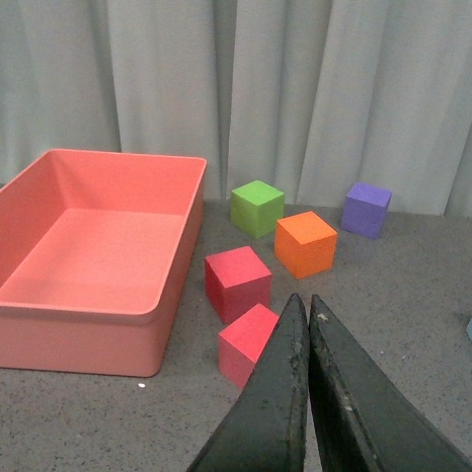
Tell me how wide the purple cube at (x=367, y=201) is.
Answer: Close to 6.4cm.
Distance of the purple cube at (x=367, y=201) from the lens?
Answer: Looks like 62.2cm.
